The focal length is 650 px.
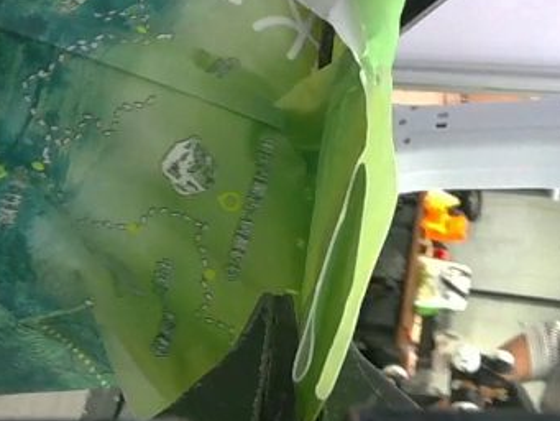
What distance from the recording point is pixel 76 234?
13.6 cm

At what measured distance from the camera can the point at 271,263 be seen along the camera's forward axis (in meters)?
0.137

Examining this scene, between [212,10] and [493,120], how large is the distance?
343 millimetres

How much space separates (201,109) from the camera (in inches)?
5.53

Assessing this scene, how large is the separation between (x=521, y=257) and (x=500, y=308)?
0.968ft

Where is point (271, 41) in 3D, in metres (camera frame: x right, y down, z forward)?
(-0.002, -0.038, 0.147)

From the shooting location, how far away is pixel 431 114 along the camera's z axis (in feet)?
1.536

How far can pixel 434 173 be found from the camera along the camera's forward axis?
476mm

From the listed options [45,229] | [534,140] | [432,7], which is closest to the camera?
[45,229]

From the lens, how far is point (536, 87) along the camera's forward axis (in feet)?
2.582

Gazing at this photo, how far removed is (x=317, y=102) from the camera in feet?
0.454

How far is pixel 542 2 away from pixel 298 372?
2.314 feet

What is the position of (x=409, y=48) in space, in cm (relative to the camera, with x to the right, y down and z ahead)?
(16.2, -20.1, 79.8)

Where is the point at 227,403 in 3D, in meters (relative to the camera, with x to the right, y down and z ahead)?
(-0.006, 0.024, 0.079)

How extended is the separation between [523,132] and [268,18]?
0.333 meters

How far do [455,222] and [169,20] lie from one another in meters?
3.071

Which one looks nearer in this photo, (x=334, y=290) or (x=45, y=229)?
(x=334, y=290)

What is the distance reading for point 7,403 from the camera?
0.357 meters

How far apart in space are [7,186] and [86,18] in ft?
0.131

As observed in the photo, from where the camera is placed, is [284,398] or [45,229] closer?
[284,398]

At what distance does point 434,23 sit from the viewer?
2.459ft

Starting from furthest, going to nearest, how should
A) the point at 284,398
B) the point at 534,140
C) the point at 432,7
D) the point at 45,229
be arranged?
the point at 534,140 → the point at 432,7 → the point at 45,229 → the point at 284,398

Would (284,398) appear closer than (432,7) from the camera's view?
Yes
